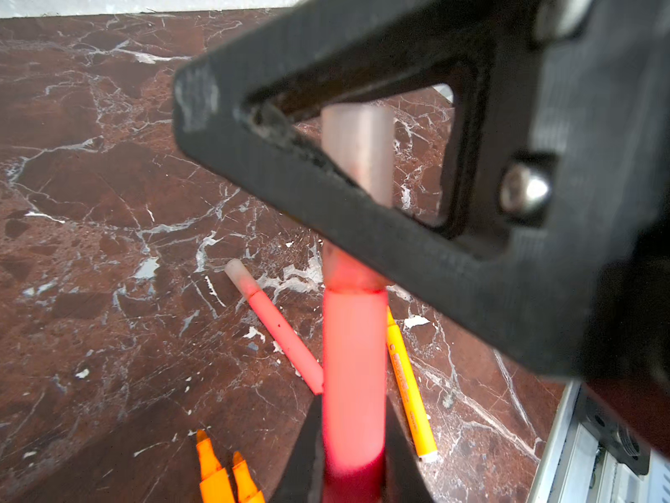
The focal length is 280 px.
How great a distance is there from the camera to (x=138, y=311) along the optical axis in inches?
8.99

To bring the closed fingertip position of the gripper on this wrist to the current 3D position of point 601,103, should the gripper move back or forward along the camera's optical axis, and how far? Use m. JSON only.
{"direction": "back", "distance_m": 0.060}

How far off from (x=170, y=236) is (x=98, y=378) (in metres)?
0.113

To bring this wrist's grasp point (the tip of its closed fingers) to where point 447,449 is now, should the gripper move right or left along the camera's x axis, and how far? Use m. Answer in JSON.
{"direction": "right", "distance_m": 0.086}

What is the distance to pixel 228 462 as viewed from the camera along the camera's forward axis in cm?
19.3

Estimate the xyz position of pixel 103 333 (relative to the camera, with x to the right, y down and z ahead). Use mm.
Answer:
(-166, 55, 216)

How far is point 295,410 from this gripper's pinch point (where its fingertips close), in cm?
14.2

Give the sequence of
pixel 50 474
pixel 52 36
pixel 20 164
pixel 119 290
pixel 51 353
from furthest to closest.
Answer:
pixel 52 36, pixel 20 164, pixel 119 290, pixel 51 353, pixel 50 474

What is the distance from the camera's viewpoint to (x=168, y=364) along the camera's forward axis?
0.705ft

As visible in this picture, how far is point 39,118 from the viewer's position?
29.7 centimetres

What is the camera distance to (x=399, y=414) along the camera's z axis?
23.0 cm

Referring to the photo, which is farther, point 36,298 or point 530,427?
point 530,427

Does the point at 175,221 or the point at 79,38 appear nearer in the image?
the point at 175,221

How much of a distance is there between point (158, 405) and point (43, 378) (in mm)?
72

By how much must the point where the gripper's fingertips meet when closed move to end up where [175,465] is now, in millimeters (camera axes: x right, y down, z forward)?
(-106, 77, 93)

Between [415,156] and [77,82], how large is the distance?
41.7cm

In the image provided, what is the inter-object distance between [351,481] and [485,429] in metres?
0.234

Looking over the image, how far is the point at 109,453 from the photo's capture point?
7.25 inches

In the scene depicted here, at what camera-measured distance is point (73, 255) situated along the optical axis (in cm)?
23.9

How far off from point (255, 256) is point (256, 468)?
0.156 m

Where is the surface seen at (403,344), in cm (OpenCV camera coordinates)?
(6.1, 7.7, 24.7)

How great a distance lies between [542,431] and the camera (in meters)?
0.249

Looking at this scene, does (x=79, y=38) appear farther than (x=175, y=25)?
No

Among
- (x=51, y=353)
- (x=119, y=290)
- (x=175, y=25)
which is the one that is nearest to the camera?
(x=51, y=353)

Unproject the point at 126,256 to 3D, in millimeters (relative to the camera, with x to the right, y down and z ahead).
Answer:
(-173, 4, 248)

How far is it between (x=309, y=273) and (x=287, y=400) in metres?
0.104

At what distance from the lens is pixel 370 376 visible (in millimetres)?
65
